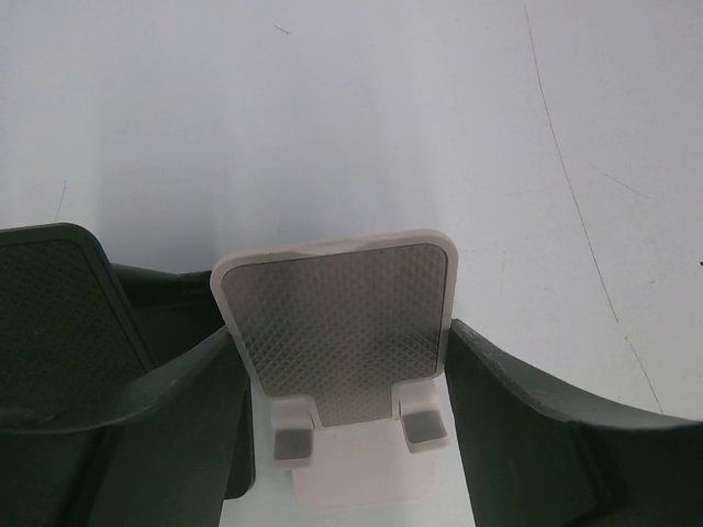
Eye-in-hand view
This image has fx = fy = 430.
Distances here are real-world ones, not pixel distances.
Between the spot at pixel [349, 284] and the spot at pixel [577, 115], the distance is 8 inches.
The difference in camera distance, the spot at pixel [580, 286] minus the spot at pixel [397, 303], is 4 inches.
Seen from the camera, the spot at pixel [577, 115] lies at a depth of 9 inches.
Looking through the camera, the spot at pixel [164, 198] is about 10 inches away.
